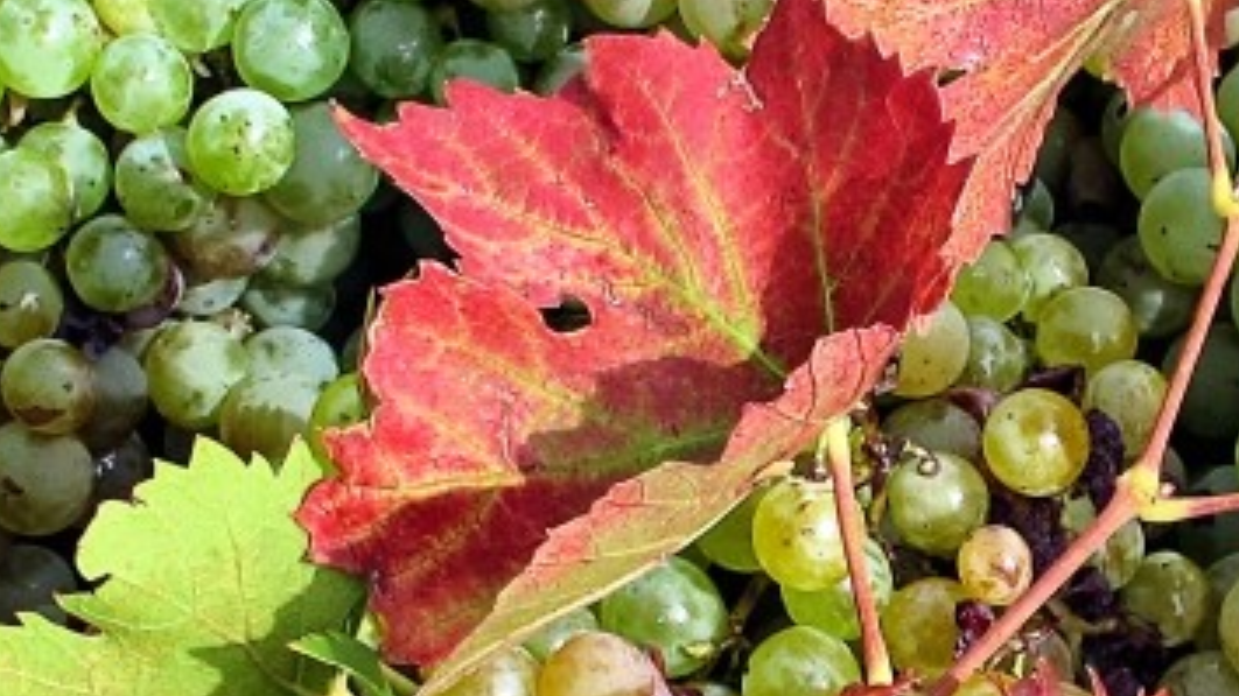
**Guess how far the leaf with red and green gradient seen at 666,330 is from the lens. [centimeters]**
The leaf with red and green gradient seen at 666,330 is at a depth of 39.0 centimeters.

